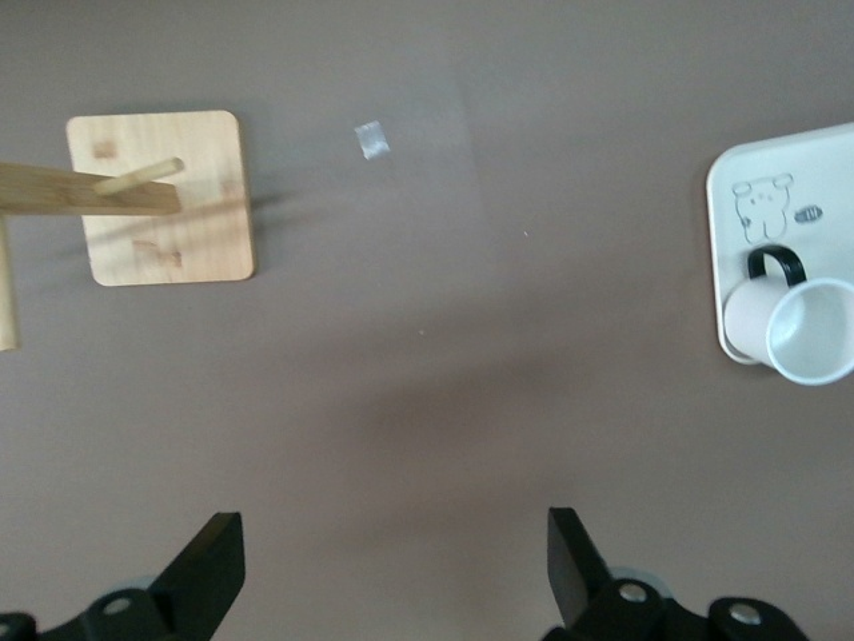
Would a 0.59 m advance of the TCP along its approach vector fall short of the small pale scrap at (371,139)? No.
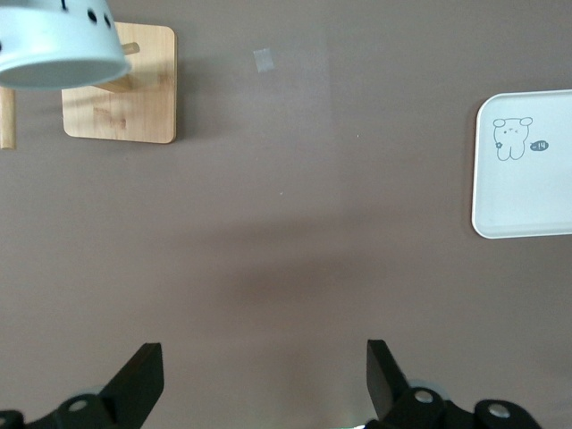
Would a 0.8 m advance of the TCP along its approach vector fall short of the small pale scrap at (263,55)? No.
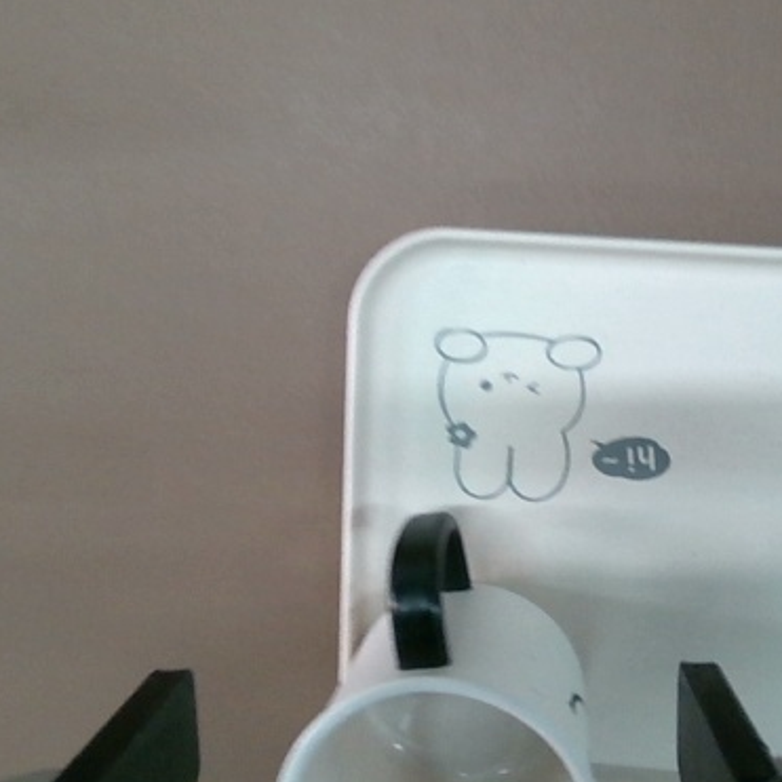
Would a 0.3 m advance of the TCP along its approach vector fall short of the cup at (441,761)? No.
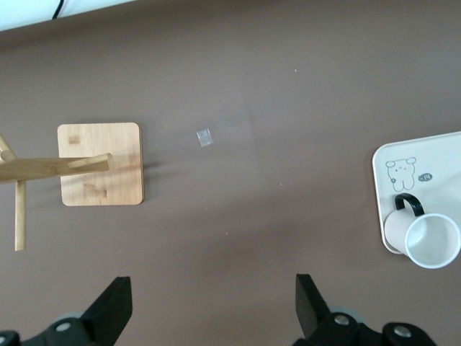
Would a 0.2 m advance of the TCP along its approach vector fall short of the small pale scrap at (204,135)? Yes.
